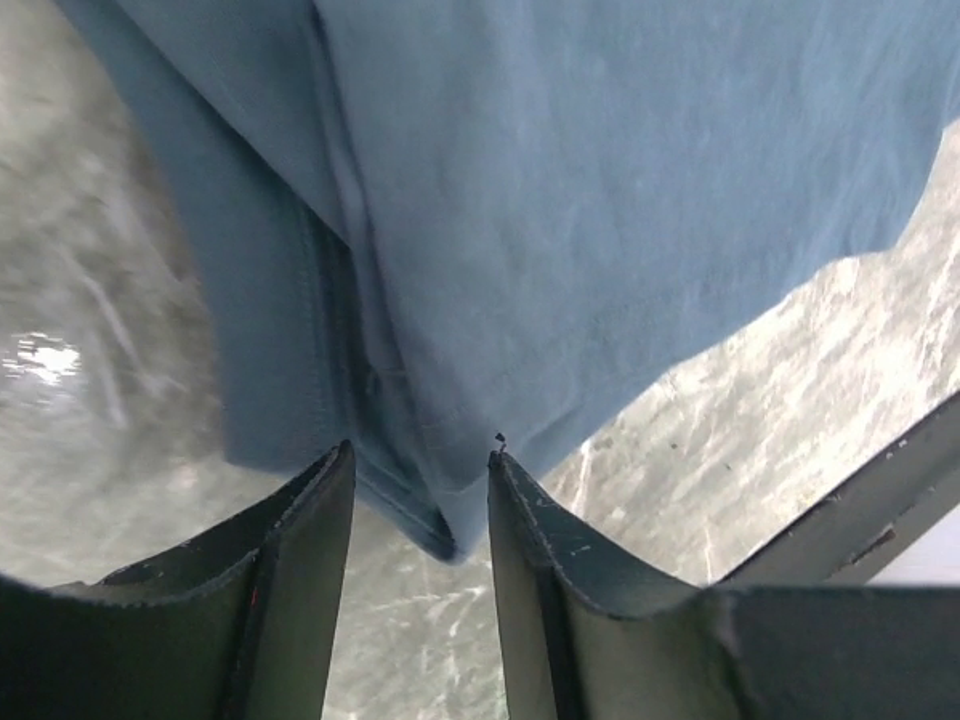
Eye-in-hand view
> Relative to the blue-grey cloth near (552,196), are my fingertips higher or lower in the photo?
lower
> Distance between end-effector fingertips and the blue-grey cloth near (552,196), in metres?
0.069 m
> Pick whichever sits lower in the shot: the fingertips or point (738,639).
point (738,639)
